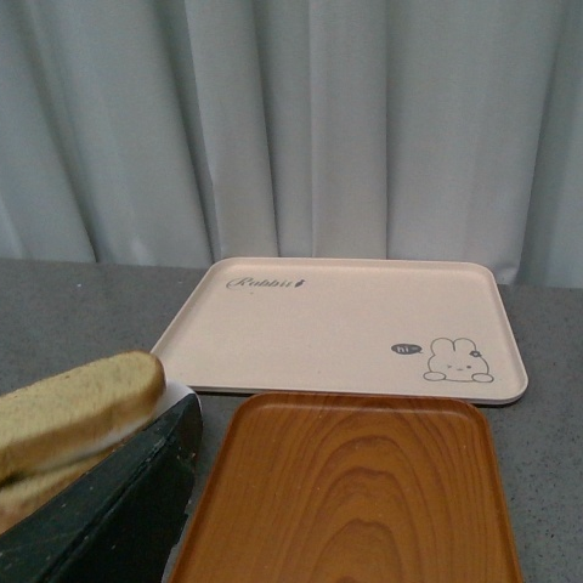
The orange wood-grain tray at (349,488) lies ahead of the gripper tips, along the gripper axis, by 16.9 centimeters.
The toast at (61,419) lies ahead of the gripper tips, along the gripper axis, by 15.0 centimeters.
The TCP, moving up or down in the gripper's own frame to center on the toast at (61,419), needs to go 15.2 centimeters down.
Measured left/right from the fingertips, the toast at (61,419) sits 19.5 centimeters left.
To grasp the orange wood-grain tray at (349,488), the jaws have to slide left.
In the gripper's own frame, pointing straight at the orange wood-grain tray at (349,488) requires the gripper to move down.
